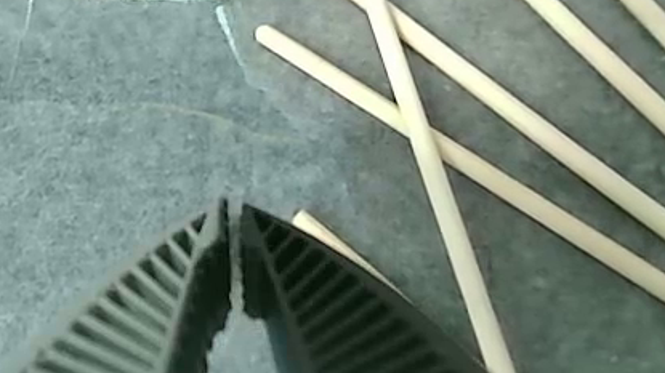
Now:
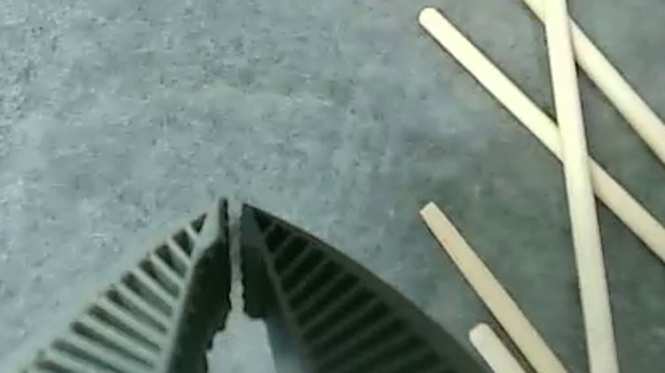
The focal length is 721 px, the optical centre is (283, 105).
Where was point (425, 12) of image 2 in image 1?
[259, 29]
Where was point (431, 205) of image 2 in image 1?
[302, 212]
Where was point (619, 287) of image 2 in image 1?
[491, 248]
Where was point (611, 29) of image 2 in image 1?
[435, 5]
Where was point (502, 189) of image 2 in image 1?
[367, 181]
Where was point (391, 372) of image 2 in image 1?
on the gripper
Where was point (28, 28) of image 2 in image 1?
out of view
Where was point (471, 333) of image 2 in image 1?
hidden
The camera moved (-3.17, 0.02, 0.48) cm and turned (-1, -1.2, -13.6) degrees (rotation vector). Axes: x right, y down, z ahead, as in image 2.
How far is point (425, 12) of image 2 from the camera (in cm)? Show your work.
Match in image 1: (259, 29)
Lens distortion: small
Without the rotation = (259, 29) rotated by (1, 1.2, 13.6) degrees = (294, 15)
Parallax in x = 294 - 425 = -131 px
Pixels from centre = 294 - 283 = 11 px
Depth = (focal length * move right - pixels from centre * move ahead) / parallax = (721 * (-3.17) - 11 * 0.48) / (-131) = (-2285.57 - 5.28) / (-131) = -2290.85 / (-131) = 17.5 cm
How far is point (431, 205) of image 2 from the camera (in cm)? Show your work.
Match in image 1: (302, 212)
Lens distortion: small
Without the rotation = (302, 212) rotated by (1, 1.2, 13.6) degrees = (293, 203)
Parallax in x = 293 - 431 = -138 px
Pixels from centre = 293 - 283 = 10 px
Depth = (focal length * move right - pixels from centre * move ahead) / parallax = (721 * (-3.17) - 10 * 0.48) / (-138) = (-2285.57 - 4.8) / (-138) = -2290.37 / (-138) = 16.6 cm
